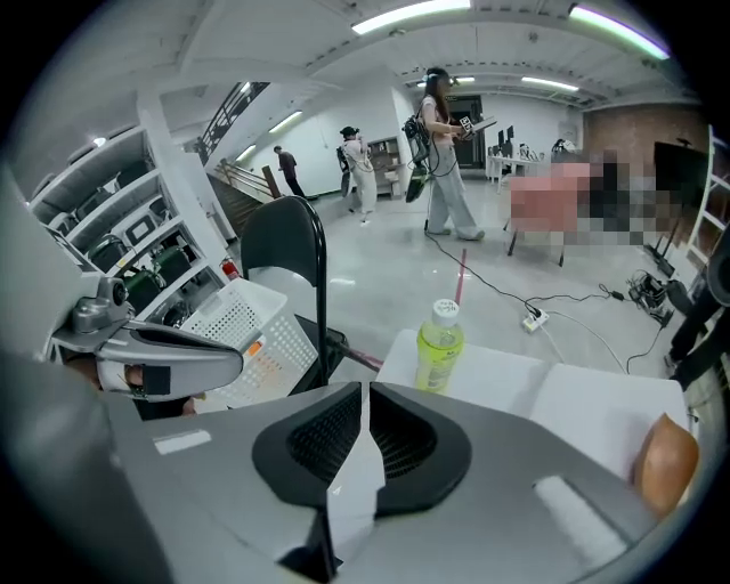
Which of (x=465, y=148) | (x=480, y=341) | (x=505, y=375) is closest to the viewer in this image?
(x=505, y=375)

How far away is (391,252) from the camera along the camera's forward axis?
1.643 metres

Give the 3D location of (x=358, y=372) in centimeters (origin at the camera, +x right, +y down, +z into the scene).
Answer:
(-3.5, 37.5, 82.6)

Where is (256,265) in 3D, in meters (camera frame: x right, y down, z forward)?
(-0.368, -0.110, 0.517)

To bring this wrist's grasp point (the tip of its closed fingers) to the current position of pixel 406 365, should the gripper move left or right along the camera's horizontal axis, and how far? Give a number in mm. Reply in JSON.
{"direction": "right", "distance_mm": 98}

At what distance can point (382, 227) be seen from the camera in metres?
2.200

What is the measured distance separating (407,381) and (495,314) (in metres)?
0.850

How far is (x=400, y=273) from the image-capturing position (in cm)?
136.5

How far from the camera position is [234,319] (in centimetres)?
50.4

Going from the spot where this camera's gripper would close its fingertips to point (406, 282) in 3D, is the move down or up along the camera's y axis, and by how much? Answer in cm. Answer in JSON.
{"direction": "up", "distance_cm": 16.8}

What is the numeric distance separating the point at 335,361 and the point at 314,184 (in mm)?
5200

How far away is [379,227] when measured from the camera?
7.304 feet

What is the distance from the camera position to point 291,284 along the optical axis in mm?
1642

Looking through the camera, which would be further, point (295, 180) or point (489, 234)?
point (295, 180)

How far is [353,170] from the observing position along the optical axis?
7.673ft

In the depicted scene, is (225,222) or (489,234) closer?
(489,234)

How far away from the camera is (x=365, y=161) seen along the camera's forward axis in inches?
90.00

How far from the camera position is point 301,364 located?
0.403 m

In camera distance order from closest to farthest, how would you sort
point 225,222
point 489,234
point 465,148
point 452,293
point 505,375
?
point 505,375, point 452,293, point 489,234, point 225,222, point 465,148

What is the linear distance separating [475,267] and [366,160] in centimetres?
236.6

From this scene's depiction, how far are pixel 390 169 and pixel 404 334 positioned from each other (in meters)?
3.791

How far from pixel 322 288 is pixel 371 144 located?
413.0 centimetres

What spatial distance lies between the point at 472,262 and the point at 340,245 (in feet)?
4.794

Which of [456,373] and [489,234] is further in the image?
[489,234]

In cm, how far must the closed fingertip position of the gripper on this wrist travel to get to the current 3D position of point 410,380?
27.8

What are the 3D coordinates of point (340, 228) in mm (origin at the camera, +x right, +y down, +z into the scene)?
(-388, -1064, 2531)

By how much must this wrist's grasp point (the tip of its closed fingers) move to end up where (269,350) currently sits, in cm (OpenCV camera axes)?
(-18.6, 5.3, 20.6)
